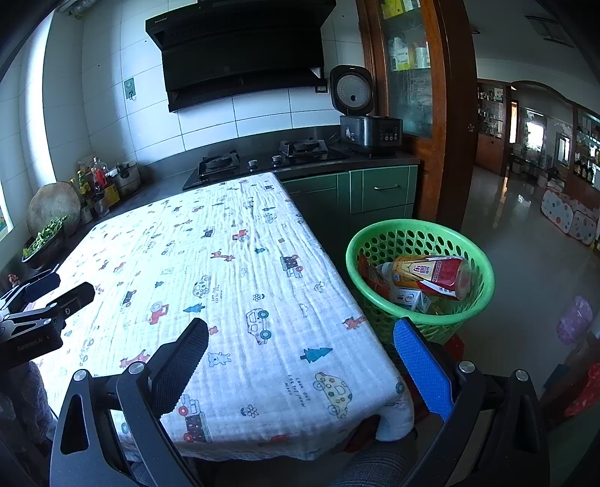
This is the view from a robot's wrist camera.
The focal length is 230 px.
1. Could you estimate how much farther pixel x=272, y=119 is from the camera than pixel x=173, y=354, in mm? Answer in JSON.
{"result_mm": 1095}
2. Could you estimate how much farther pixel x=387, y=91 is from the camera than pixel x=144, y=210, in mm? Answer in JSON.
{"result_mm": 366}
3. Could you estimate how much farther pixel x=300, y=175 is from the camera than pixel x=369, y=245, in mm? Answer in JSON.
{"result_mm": 449}
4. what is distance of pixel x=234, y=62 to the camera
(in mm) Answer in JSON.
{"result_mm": 856}
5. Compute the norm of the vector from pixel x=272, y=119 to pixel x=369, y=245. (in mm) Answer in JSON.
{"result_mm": 1104}
